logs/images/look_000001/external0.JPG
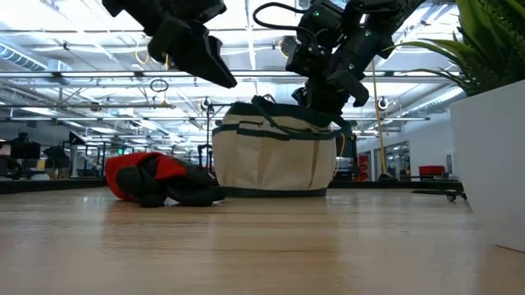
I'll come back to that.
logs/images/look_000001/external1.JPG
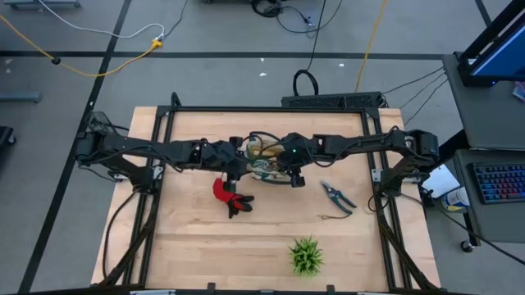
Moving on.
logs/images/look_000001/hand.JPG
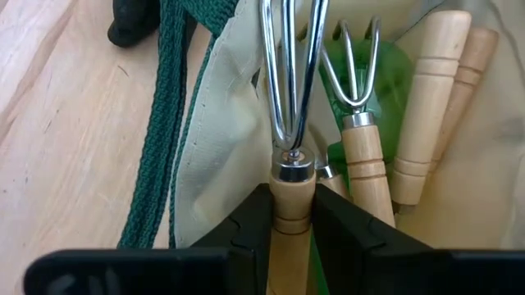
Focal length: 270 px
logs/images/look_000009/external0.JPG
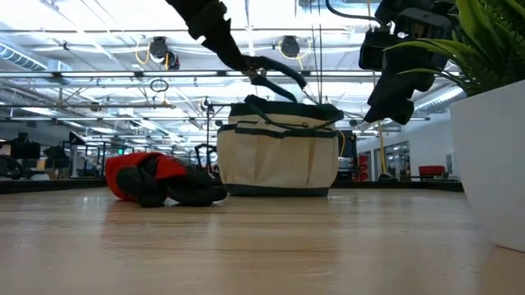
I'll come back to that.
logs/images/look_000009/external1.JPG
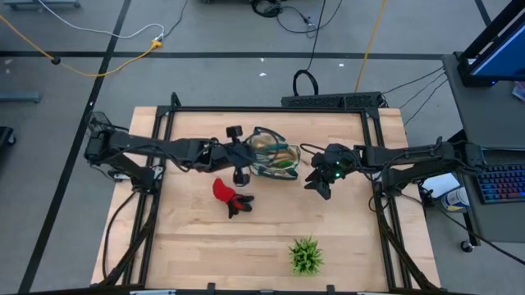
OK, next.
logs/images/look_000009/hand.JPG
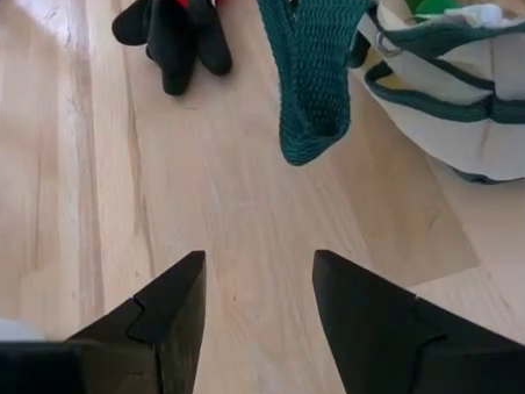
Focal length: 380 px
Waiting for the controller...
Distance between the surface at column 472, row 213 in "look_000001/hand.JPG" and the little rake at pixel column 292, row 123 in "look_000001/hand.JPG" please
Measured point to point, the surface at column 472, row 213 in "look_000001/hand.JPG" and the little rake at pixel column 292, row 123 in "look_000001/hand.JPG" are 0.096 meters apart.

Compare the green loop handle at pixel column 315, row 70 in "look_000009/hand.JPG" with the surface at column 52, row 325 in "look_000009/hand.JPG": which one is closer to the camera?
From the camera's viewpoint, the closer of the green loop handle at pixel column 315, row 70 in "look_000009/hand.JPG" and the surface at column 52, row 325 in "look_000009/hand.JPG" is the green loop handle at pixel column 315, row 70 in "look_000009/hand.JPG".

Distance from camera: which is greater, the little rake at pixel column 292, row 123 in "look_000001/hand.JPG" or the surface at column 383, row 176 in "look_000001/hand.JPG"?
Of the little rake at pixel column 292, row 123 in "look_000001/hand.JPG" and the surface at column 383, row 176 in "look_000001/hand.JPG", the one sitting further away is the surface at column 383, row 176 in "look_000001/hand.JPG".

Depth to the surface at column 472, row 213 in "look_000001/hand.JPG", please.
From the lens, the surface at column 472, row 213 in "look_000001/hand.JPG" is about 0.118 meters away.

